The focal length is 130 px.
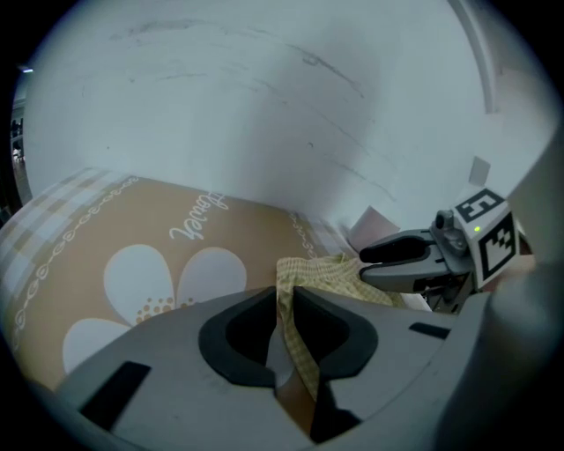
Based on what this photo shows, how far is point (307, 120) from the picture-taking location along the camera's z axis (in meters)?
0.19

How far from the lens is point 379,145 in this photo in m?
0.24

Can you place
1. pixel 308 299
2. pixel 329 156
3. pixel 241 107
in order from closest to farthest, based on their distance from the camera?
pixel 308 299, pixel 241 107, pixel 329 156

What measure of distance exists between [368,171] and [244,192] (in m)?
0.29

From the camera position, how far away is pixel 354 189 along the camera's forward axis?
0.978 ft

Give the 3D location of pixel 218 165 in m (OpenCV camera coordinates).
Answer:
(-0.114, -0.100, 0.203)

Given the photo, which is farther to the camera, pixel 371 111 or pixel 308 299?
pixel 371 111

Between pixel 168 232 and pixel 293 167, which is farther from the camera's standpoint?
pixel 293 167

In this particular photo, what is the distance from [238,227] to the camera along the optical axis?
0.18m

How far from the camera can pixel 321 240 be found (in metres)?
0.24

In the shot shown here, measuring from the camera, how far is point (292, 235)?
8.43 inches

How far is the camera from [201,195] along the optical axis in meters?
0.20

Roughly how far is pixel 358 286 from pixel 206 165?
0.29 meters

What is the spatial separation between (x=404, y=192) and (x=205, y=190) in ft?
1.83

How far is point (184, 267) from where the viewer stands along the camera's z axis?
4.01 inches

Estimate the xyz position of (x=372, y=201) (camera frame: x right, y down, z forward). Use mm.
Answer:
(249, -64, 336)

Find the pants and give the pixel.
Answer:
(327, 271)

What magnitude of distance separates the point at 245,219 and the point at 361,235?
0.733 ft
